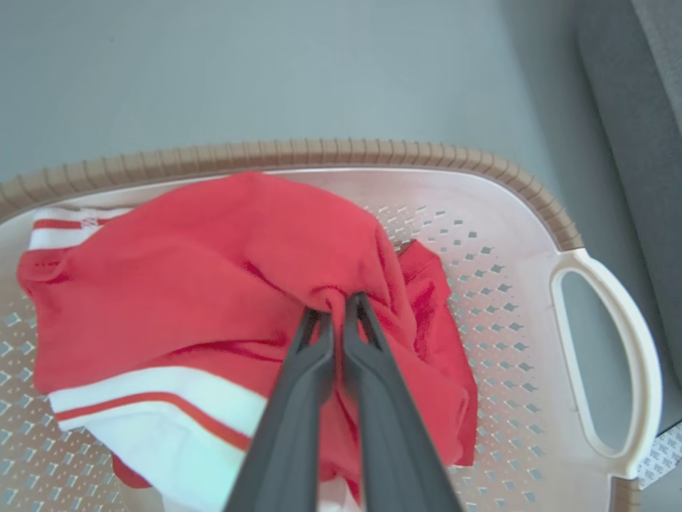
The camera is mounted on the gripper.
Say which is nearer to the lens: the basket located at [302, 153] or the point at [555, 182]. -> basket located at [302, 153]
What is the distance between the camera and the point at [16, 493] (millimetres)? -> 149
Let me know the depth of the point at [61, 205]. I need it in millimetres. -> 133
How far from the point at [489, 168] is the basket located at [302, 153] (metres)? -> 0.092
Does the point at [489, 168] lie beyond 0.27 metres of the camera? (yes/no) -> no
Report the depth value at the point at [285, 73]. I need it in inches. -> 13.2
